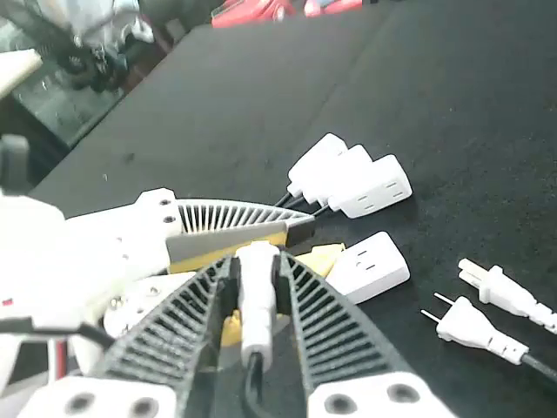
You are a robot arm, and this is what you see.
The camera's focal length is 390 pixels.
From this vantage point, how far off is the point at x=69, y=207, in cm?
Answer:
45.8 cm
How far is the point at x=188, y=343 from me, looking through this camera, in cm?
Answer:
8.9 cm
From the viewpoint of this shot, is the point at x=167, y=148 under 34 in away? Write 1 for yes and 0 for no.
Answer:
1
